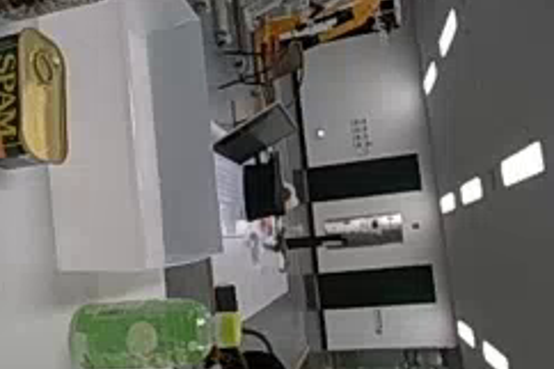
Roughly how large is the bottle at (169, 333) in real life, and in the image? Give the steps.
Real size ≈ 15.6 cm
Edges: (69, 337), (238, 331)
Size in the image = √((238 − 69)² + (337 − 331)²) = 169 px
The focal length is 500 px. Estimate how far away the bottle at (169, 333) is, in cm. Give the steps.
Depth = focal length × real size ÷ size in the image = 500 × 15.6 ÷ 169 = 46.2 cm
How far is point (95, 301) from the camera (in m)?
0.51
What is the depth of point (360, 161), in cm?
787.1
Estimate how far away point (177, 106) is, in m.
0.70
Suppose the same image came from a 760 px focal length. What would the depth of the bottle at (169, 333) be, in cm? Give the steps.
Depth = focal length × real size ÷ size in the image = 760 × 15.6 ÷ 169 = 70.2 cm
